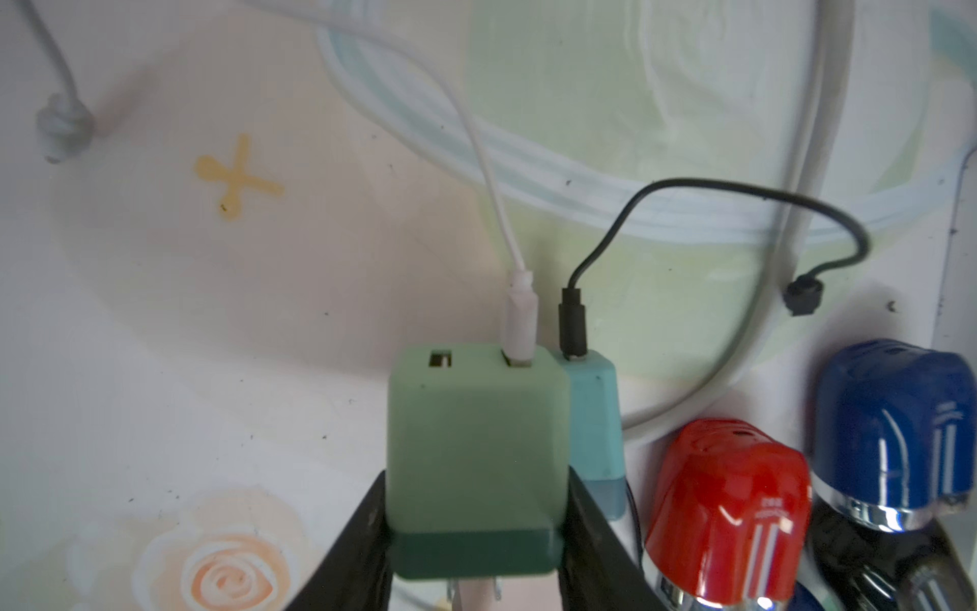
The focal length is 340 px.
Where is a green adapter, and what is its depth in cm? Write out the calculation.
Location: (496, 397)
Opposite edges: (387, 460), (568, 462)
Apparent span = √((568 − 387)² + (462 − 460)²) = 181 px
Physical span ≈ 4.0 cm
Depth = focal length × physical span ÷ apparent span = 340 × 4.0 ÷ 181 = 7.5 cm
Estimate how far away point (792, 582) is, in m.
0.13
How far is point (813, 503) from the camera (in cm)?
16.7
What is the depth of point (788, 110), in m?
0.13
